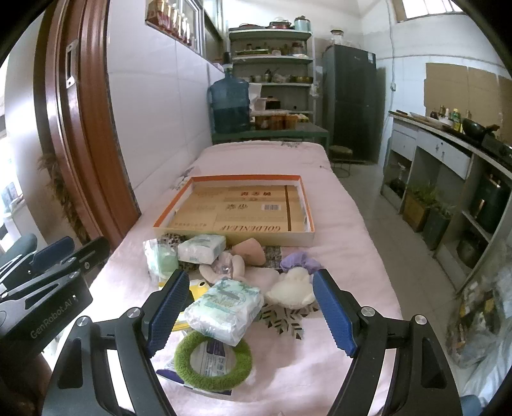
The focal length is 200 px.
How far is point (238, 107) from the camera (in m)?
1.195
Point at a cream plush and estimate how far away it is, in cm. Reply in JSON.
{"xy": [293, 290], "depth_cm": 22.4}
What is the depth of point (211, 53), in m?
1.599
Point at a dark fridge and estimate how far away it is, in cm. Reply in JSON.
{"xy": [350, 102], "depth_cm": 179.2}
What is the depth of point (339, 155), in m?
1.888
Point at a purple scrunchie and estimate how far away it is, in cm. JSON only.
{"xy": [301, 261], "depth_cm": 26.8}
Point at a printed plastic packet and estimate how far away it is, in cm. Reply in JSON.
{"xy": [210, 355], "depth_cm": 15.9}
